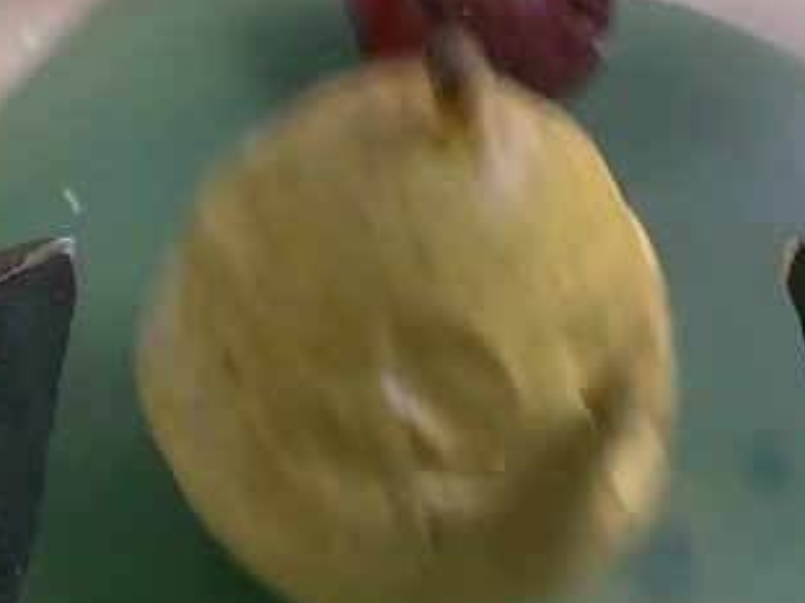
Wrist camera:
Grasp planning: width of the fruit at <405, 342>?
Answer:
Approx. 6.4 centimetres
